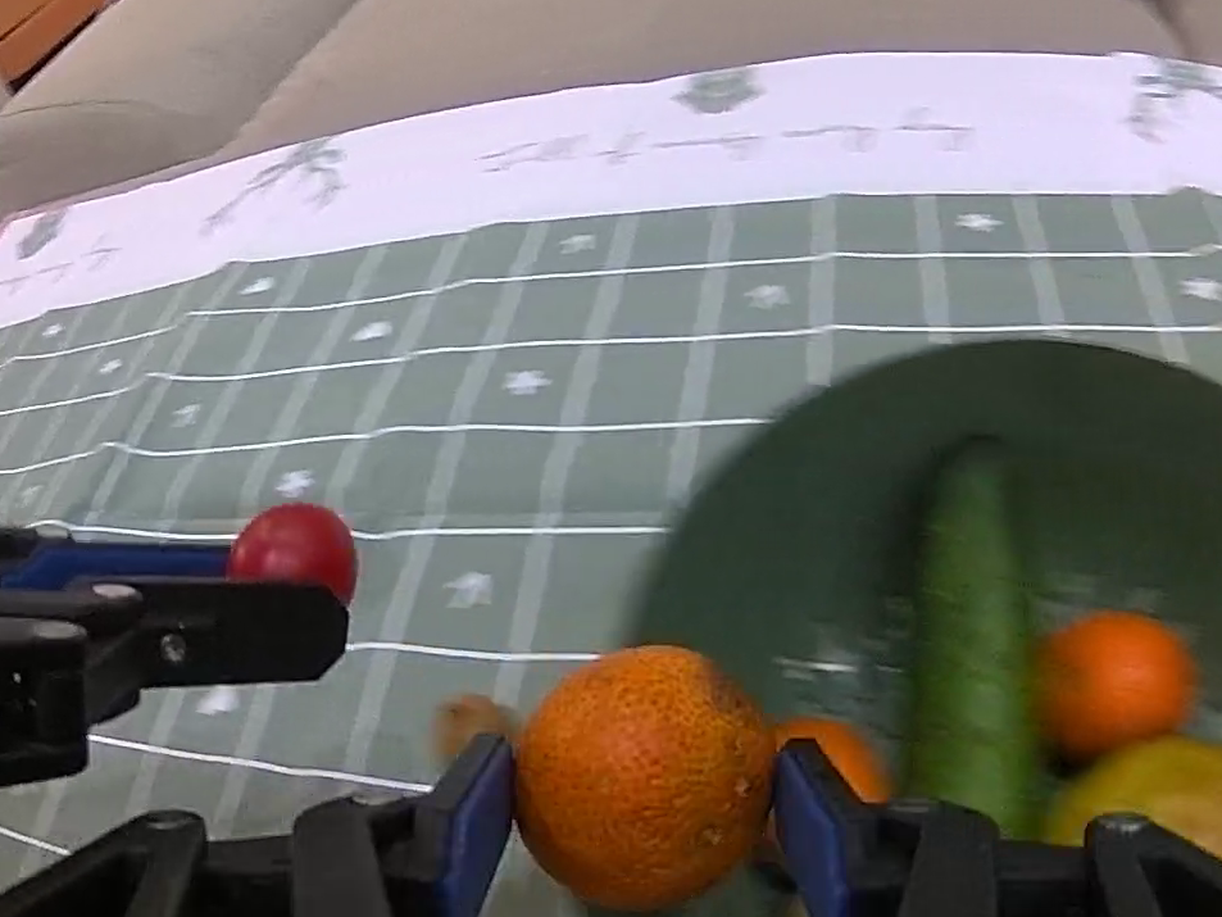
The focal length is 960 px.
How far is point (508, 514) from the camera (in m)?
0.350
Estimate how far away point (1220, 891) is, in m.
0.072
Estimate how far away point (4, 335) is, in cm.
56.3
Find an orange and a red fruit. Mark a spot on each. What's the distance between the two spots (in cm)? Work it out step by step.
Orange: pixel (644, 757), depth ≈ 13.3 cm
Red fruit: pixel (287, 543), depth ≈ 17.2 cm
Difference in the image plane ≈ 7.4 cm
Depth difference = 17.2 - 13.3 = 3.9 cm
Distance = √(difference in the image plane² + depth difference²) = √(7.4² + 3.9²) = 8.4 cm
